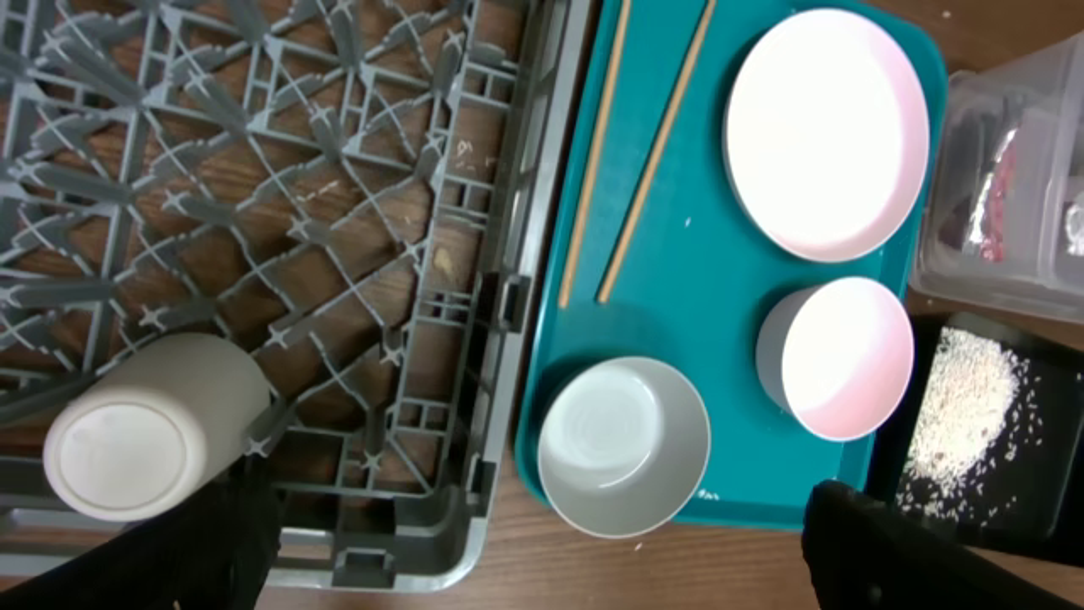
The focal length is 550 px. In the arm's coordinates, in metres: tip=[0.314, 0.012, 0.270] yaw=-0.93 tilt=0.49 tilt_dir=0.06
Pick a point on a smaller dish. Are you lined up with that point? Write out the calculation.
Smaller dish: pixel (627, 429)
Spot straight below the gripper: (424, 335)
Error right in the image ≈ 0.145 m
Error up in the image ≈ -0.070 m
Image right, in the arm's axes = (cos(yaw), sin(yaw)) = (cos(-0.93), sin(-0.93)) = (0.598, -0.802)
Image up, in the arm's axes = (-sin(yaw), cos(yaw)) = (0.802, 0.598)
Move = error right × image right + error up × image up = 0.145 × (0.598, -0.802) + (-0.070) × (0.802, 0.598) = (0.031, -0.158) m
New position = tip + move = (0.314, 0.012) + (0.031, -0.158) = (0.345, -0.146) m
Distance to move = √(0.031² + (-0.158)²) = 0.161 m
Lined up (within 0.02 m)? 0.161 ≥ 0.02, so no
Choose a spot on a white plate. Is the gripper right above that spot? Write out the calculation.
White plate: pixel (825, 133)
Spot straight below the gripper: (424, 335)
Error right in the image ≈ 0.305 m
Error up in the image ≈ 0.154 m
Image right, in the arm's axes = (cos(yaw), sin(yaw)) = (cos(-0.93), sin(-0.93)) = (0.598, -0.802)
Image up, in the arm's axes = (-sin(yaw), cos(yaw)) = (0.802, 0.598)
Move = error right × image right + error up × image up = 0.305 × (0.598, -0.802) + 0.154 × (0.802, 0.598) = (0.306, -0.153) m
New position = tip + move = (0.314, 0.012) + (0.306, -0.153) = (0.620, -0.141) m
Distance to move = √(0.306² + (-0.153)²) = 0.342 m
Lined up (within 0.02 m)? 0.342 ≥ 0.02, so no
